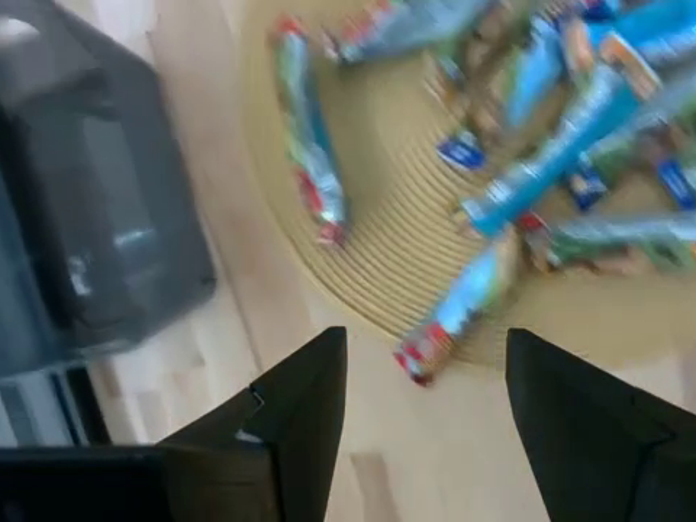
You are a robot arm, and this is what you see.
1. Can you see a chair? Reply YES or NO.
NO
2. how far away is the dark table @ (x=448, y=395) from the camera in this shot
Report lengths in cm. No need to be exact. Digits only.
not visible
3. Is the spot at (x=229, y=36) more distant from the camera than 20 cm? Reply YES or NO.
YES
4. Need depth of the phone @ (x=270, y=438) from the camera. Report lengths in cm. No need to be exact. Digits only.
no phone in this image
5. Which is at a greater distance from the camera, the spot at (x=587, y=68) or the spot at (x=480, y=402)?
spot at (x=480, y=402)
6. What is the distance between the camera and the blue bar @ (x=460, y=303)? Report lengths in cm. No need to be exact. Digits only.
27
